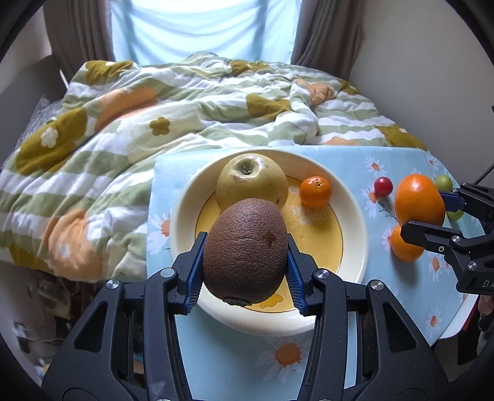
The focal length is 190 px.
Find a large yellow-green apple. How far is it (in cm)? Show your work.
Pixel: (251, 174)
Edge pixels: (217, 182), (286, 180)
Size in the image = √((286 − 217)² + (182 − 180)²) = 69 px
Physical size ≈ 6.4 cm
Depth = focal length × physical size / size in the image = 190 × 6.4 / 69 = 17.6 cm
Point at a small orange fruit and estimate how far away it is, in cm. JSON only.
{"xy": [314, 191], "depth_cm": 19.6}
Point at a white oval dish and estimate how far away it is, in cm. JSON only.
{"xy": [299, 167], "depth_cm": 22.8}
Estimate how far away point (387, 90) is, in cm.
81.3
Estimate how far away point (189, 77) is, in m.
0.677
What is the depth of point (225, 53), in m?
1.104
